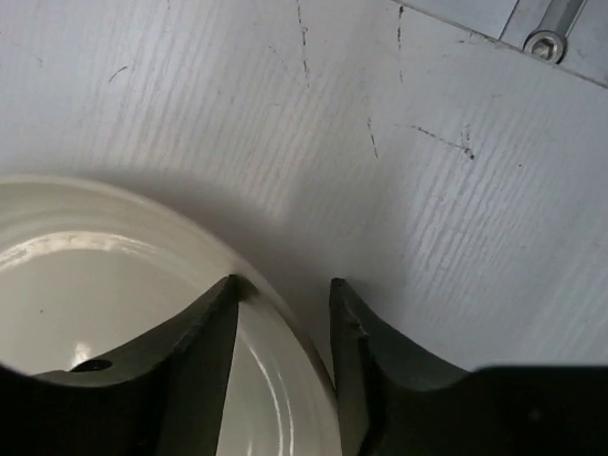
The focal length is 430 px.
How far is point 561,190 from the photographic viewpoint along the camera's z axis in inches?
5.24

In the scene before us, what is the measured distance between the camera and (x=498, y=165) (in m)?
0.134

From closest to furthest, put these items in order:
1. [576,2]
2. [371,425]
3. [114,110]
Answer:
[371,425]
[576,2]
[114,110]

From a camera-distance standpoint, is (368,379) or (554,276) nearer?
(368,379)

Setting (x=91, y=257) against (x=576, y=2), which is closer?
(x=576, y=2)

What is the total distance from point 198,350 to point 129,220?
70 mm

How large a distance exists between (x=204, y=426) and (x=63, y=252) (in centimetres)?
9.2

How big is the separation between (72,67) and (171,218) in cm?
6.2

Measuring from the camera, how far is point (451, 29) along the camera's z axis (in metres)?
0.129

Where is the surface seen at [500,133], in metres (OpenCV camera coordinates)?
(0.060, -0.029, 0.133)

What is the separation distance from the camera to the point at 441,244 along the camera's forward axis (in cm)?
14.1

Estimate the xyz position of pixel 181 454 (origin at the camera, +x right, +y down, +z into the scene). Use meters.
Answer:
(-0.023, 0.043, 0.079)

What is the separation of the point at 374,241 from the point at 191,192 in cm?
6.4

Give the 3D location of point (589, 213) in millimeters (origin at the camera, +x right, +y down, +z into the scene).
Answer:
(89, -4, 133)

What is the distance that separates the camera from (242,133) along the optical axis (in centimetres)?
14.3

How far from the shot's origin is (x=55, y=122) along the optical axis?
152mm

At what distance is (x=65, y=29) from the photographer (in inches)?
5.72

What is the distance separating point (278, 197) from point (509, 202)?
0.074m

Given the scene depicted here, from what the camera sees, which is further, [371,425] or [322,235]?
[322,235]

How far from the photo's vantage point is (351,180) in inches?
5.56

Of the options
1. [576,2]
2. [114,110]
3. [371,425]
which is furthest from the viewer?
[114,110]

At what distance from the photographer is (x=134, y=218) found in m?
0.144

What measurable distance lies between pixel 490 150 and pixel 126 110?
120 millimetres
